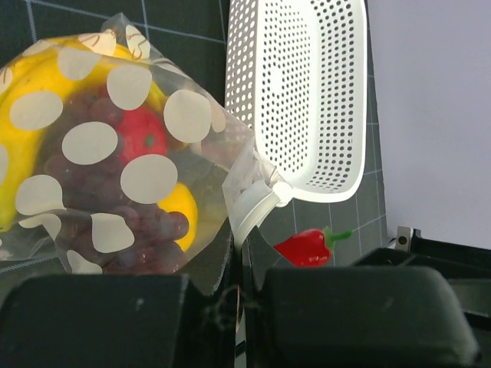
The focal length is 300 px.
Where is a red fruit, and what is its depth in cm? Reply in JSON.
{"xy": [142, 129], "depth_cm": 18.6}
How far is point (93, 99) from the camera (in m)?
0.185
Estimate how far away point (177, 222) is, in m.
0.180
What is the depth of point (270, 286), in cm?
3.5
